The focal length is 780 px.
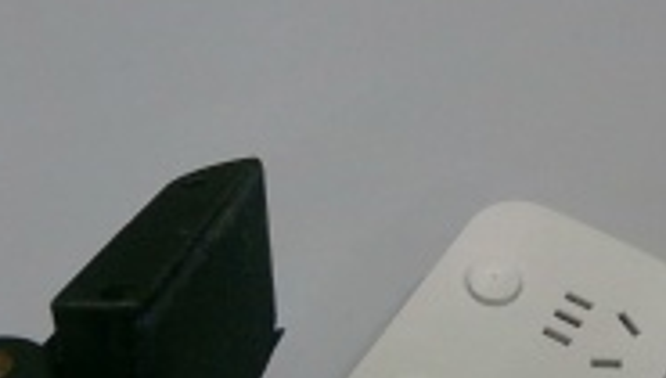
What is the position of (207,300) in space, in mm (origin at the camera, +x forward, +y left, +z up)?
(88, 13, -12)

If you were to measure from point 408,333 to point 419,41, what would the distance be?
163 millimetres

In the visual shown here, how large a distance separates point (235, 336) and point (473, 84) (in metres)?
0.228

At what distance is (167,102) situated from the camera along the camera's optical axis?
0.319m

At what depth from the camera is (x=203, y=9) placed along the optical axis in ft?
1.177

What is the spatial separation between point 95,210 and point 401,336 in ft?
0.441

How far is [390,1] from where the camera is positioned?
1.144ft

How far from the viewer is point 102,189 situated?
0.957ft

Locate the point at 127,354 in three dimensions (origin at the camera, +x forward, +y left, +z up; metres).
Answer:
(0.076, 0.019, -0.016)

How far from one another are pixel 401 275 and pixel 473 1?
0.149 m

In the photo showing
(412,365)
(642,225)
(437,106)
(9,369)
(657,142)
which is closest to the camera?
(9,369)

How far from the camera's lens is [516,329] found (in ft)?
0.640

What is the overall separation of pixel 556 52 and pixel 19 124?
8.31 inches

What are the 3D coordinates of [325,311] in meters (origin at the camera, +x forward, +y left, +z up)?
(0.244, 0.001, -0.038)

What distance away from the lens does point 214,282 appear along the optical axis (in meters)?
0.089

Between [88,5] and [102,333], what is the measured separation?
1.050 feet

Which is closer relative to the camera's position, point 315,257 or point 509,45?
point 315,257

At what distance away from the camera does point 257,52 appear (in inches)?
13.15

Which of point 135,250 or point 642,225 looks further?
point 642,225

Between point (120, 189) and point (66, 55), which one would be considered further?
point (66, 55)

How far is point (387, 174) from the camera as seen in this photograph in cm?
28.0

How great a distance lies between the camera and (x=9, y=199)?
0.964 ft

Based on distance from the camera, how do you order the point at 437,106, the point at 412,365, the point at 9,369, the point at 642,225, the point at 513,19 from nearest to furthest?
1. the point at 9,369
2. the point at 412,365
3. the point at 642,225
4. the point at 437,106
5. the point at 513,19
